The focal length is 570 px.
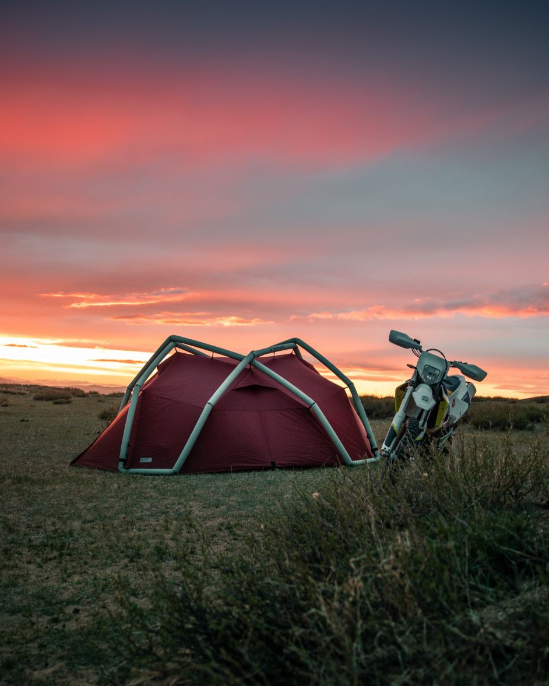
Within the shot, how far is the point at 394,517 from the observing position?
4.47 meters

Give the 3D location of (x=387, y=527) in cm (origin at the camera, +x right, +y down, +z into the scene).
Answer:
(87, 142, 440)

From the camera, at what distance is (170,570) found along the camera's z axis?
5438 mm

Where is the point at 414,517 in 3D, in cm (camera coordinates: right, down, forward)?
(108, 135, 441)

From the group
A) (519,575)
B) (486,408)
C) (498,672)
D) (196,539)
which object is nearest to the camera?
(498,672)

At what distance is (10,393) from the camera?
37147mm

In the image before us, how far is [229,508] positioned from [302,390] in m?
4.55

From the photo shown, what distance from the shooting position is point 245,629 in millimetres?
3228

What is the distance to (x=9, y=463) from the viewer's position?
11735 millimetres

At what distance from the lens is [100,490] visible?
30.7 ft

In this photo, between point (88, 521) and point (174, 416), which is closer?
point (88, 521)

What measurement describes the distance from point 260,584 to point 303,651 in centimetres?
99

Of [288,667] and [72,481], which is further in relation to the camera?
[72,481]

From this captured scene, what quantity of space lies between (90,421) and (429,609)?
19.5m

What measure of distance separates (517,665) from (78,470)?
973 cm

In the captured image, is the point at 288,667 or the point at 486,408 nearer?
the point at 288,667

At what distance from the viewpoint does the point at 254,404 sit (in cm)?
1152

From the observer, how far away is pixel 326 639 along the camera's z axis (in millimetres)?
2656

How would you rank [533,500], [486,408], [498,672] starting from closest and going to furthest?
[498,672] → [533,500] → [486,408]

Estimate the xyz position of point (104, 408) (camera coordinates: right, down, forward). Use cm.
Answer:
(-802, 309, 2699)

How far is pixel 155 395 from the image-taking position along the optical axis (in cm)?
1164

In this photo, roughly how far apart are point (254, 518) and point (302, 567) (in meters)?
4.26

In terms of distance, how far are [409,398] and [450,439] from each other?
778 mm
